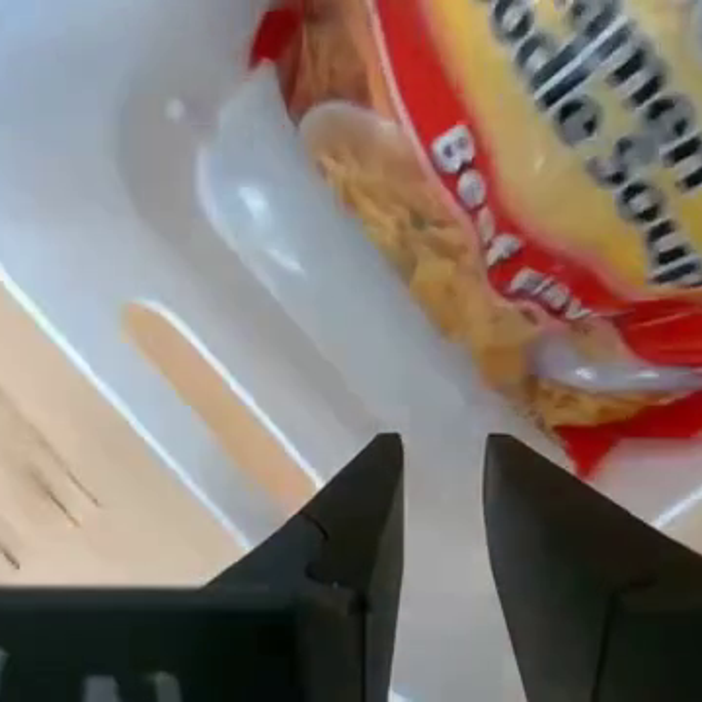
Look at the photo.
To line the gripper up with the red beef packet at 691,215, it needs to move 3 centimetres to the right.
